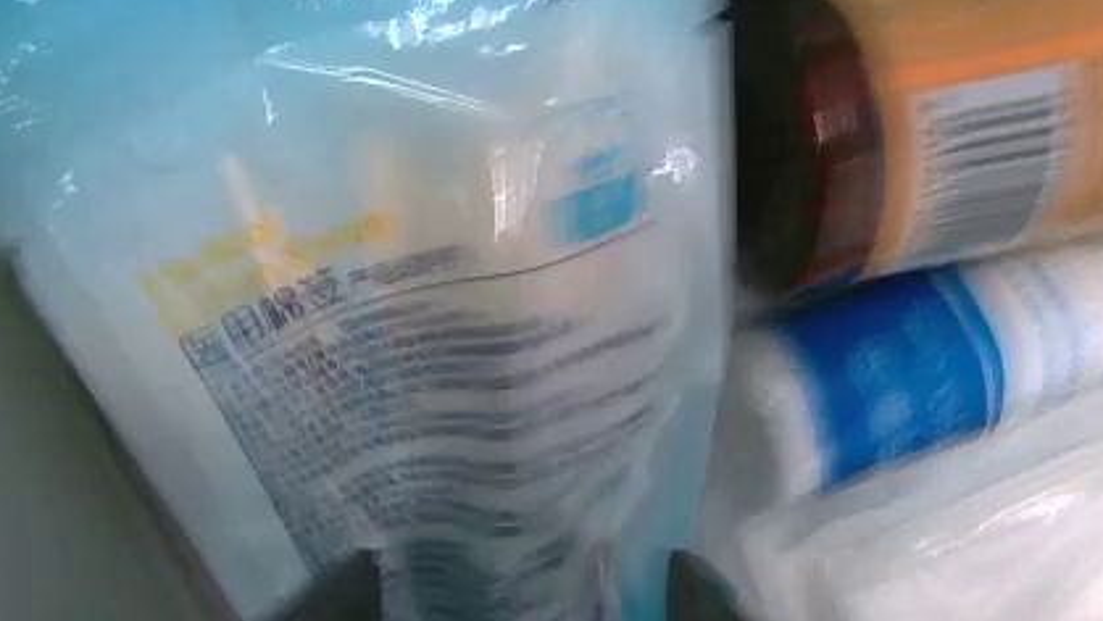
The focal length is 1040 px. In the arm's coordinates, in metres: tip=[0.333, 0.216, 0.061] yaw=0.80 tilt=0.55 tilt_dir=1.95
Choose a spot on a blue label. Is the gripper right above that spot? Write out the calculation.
Blue label: at (901, 367)
Going straight down, the gripper lands at: (521, 575)
Gap right in the picture ≈ 0.064 m
Gap up in the picture ≈ 0.023 m
Picture right, in the arm's axes = (cos(yaw), sin(yaw)) = (cos(0.80), sin(0.80)) = (0.697, 0.717)
Picture up, in the arm's axes = (-sin(yaw), cos(yaw)) = (-0.717, 0.697)
Move = gap right × picture right + gap up × picture up = 0.064 × (0.697, 0.717) + 0.023 × (-0.717, 0.697) = (0.028, 0.062) m
Target = tip + move = (0.333, 0.216) + (0.028, 0.062) = (0.361, 0.278) m
Distance to move = √(0.028² + 0.062²) = 0.068 m
Lined up (within 0.02 m)? 0.068 ≥ 0.02, so no
